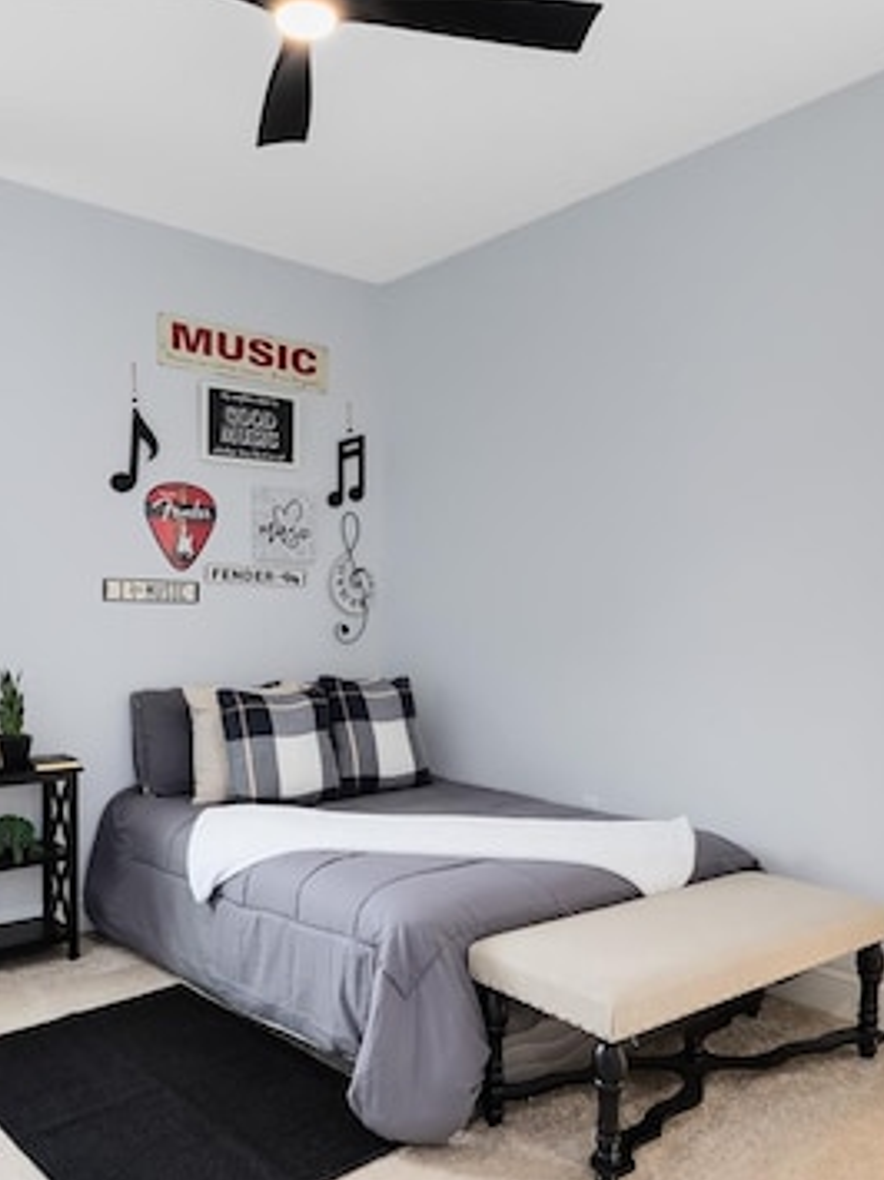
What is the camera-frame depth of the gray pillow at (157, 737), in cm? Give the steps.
Edges: (159, 688), (164, 799)
Actual size parallel to the image plane: about 41.4 cm
Size in the image = sqrt((164 - 159)^2 + (799 - 688)^2) = 111 px
Focal length: about 1010 px
Depth = focal length * actual size / size in the image = 1010 * 41.4 / 111 = 376.7 cm
